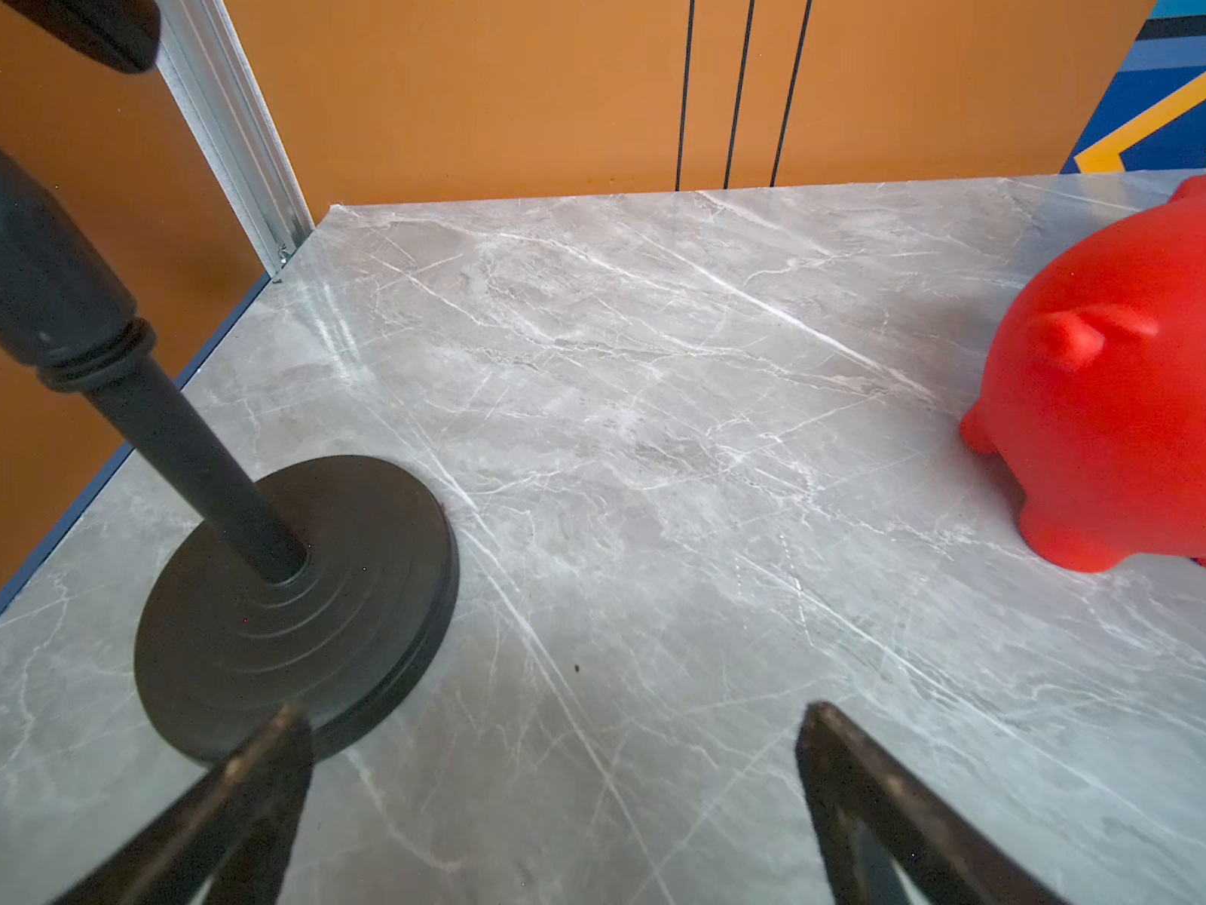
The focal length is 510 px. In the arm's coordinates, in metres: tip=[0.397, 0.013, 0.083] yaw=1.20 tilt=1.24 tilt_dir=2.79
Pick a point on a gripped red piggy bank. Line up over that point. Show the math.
Gripped red piggy bank: at (1134, 409)
Going straight down, the gripper lands at: (575, 814)
Error right in the picture ≈ 0.159 m
Error up in the picture ≈ 0.072 m
Picture right, in the arm's axes = (cos(yaw), sin(yaw)) = (cos(1.20), sin(1.20)) = (0.362, 0.932)
Picture up, in the arm's axes = (-sin(yaw), cos(yaw)) = (-0.932, 0.362)
Move = error right · picture right + error up · picture up = 0.159 · (0.362, 0.932) + 0.072 · (-0.932, 0.362) = (-0.010, 0.174) m
New position = tip + move = (0.397, 0.013) + (-0.010, 0.174) = (0.387, 0.187) m
Length of the move = √((-0.010)² + 0.174²) = 0.174 m
Lined up before the move (within 0.02 m)? 0.174 ≥ 0.02, so no
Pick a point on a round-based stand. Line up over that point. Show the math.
Round-based stand: at (330, 639)
Going straight down, the gripper lands at: (575, 814)
Error right in the picture ≈ -0.079 m
Error up in the picture ≈ 0.043 m
Picture right, in the arm's axes = (cos(yaw), sin(yaw)) = (cos(1.20), sin(1.20)) = (0.362, 0.932)
Picture up, in the arm's axes = (-sin(yaw), cos(yaw)) = (-0.932, 0.362)
Move = error right · picture right + error up · picture up = -0.079 · (0.362, 0.932) + 0.043 · (-0.932, 0.362) = (-0.069, -0.058) m
New position = tip + move = (0.397, 0.013) + (-0.069, -0.058) = (0.328, -0.045) m
Length of the move = √((-0.069)² + (-0.058)²) = 0.090 m
Lined up before the move (within 0.02 m)? 0.090 ≥ 0.02, so no
